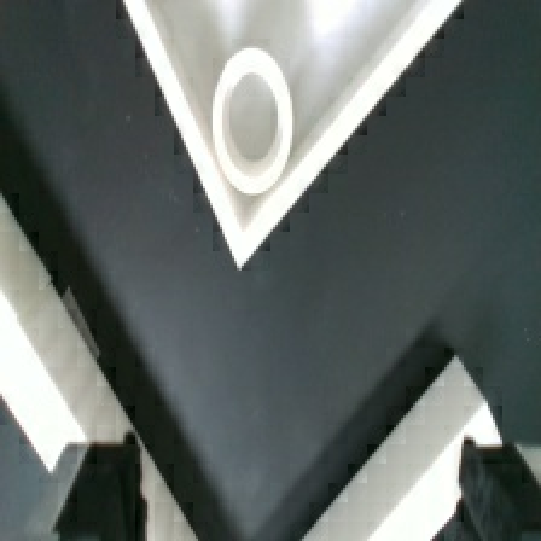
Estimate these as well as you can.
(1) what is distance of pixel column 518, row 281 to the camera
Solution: Approximately 20.2 cm.
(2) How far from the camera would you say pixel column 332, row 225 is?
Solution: Approximately 19.3 cm.
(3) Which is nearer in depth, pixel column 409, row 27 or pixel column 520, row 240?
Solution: Pixel column 409, row 27.
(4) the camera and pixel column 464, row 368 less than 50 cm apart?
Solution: Yes.
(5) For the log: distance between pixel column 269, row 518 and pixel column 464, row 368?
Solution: Approximately 11.9 cm.
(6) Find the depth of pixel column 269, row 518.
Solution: Approximately 22.0 cm.
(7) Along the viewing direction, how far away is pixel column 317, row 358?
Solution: Approximately 20.5 cm.
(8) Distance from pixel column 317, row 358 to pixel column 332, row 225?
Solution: Approximately 4.2 cm.
